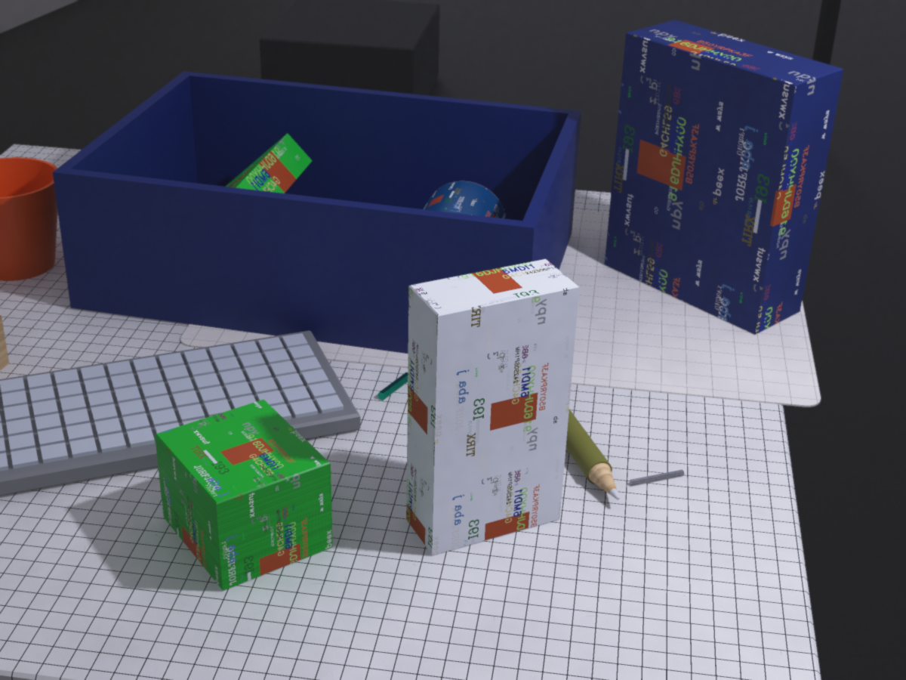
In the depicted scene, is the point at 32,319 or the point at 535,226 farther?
the point at 32,319

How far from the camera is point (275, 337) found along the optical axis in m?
1.015

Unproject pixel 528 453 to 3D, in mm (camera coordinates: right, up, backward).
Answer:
(46, -70, -808)

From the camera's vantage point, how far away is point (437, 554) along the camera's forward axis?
814 millimetres

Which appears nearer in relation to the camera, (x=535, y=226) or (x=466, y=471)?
(x=466, y=471)

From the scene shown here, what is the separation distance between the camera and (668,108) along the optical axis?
41.73 inches

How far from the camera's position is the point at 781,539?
836mm

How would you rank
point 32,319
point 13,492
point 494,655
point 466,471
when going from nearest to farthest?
1. point 494,655
2. point 466,471
3. point 13,492
4. point 32,319

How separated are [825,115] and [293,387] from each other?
18.03 inches

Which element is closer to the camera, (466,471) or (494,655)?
(494,655)

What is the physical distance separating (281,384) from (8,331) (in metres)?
0.252

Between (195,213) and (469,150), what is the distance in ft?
0.984

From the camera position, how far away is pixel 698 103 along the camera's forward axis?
3.397 feet

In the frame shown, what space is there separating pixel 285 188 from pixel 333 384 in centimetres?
25.0

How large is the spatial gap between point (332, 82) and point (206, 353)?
2.714 metres

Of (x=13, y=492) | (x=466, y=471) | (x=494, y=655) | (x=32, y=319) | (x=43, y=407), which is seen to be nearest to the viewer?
(x=494, y=655)

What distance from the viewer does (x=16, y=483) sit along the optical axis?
2.789 ft

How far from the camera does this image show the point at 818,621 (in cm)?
190.8

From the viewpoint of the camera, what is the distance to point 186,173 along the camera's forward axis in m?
1.253

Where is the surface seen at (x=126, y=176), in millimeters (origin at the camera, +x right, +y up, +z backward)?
(-253, 127, -1014)

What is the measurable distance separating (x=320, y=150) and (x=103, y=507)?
49.4 centimetres

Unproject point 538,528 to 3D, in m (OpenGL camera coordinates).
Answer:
(0.055, -0.121, -0.840)

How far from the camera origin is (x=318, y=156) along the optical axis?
4.065 feet
